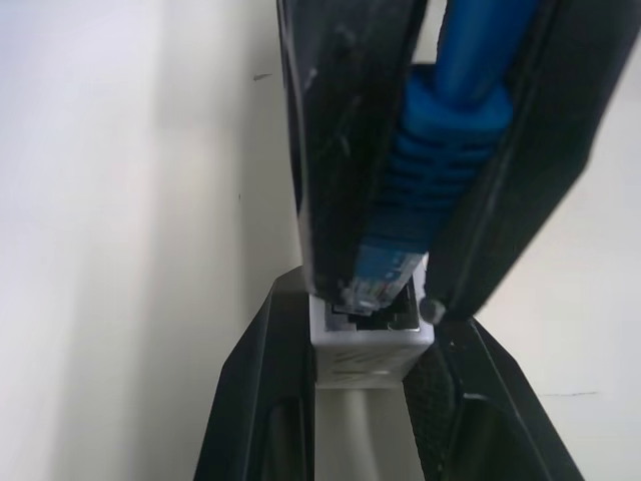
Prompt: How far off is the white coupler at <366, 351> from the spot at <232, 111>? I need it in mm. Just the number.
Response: 100

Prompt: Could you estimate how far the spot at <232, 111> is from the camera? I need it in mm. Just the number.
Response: 135

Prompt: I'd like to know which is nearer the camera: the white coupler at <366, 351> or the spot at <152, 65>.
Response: white coupler at <366, 351>

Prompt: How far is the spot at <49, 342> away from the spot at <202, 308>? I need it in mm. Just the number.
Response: 40

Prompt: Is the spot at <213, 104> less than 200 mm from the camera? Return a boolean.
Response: true

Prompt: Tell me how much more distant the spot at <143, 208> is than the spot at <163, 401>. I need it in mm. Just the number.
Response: 22

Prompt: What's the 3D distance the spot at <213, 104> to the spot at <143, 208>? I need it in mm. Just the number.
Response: 45

